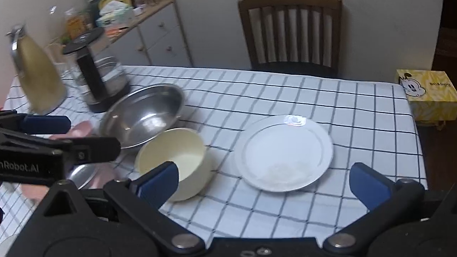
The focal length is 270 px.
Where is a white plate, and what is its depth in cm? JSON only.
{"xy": [283, 152], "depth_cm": 41.3}
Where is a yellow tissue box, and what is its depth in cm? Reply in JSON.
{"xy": [429, 93], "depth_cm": 97.5}
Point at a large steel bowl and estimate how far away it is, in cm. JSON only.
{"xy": [143, 115], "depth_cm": 52.1}
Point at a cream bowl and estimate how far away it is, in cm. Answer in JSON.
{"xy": [191, 155], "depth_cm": 41.4}
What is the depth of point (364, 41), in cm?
111.5
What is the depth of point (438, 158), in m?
1.14
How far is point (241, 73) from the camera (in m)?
0.62
